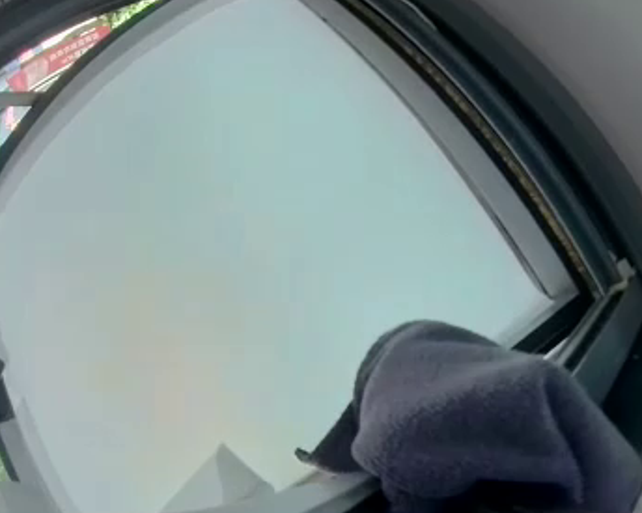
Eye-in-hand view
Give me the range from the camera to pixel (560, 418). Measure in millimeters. about 51 mm
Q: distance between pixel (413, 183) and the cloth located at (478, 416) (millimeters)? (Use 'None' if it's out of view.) about 289 mm
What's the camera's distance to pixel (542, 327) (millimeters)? about 205 mm
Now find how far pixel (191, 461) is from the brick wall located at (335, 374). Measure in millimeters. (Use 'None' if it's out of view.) None
